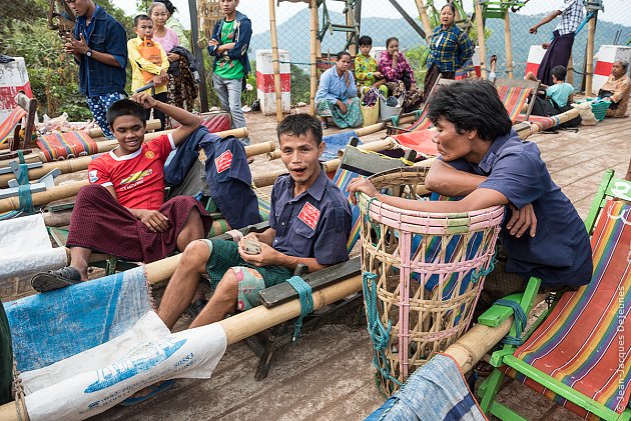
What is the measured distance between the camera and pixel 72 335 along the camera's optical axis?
6.69 ft

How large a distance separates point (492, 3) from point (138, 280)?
8175 millimetres

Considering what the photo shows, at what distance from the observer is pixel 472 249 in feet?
5.47

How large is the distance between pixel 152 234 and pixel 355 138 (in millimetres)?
1590

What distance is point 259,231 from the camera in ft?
8.52

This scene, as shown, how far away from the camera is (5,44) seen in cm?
809

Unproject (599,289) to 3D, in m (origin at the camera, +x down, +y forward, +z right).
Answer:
(0.34, 1.99, 1.23)

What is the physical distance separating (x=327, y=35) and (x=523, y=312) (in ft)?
25.6

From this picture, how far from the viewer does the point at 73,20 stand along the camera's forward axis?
415 centimetres

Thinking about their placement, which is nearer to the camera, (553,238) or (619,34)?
(553,238)

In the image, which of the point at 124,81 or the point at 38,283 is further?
the point at 124,81

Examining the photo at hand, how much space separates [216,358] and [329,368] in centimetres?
63

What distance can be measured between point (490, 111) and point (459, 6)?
26.5 ft

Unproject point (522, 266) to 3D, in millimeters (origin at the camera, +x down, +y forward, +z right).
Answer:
(224, 1840, 827)

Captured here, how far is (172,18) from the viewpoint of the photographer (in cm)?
980

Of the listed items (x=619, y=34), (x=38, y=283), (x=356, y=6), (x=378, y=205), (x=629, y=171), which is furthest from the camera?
(x=619, y=34)

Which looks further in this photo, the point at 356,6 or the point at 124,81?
the point at 356,6

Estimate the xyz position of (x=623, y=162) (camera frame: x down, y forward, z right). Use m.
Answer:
(-0.56, 5.41, 3.62)

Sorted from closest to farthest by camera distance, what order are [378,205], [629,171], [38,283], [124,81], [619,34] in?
[378,205] → [38,283] → [629,171] → [124,81] → [619,34]

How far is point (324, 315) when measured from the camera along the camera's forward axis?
2303 millimetres

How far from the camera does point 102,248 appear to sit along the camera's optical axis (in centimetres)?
246

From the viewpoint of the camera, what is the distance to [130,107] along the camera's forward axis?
9.24ft

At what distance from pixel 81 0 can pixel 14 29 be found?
611 cm
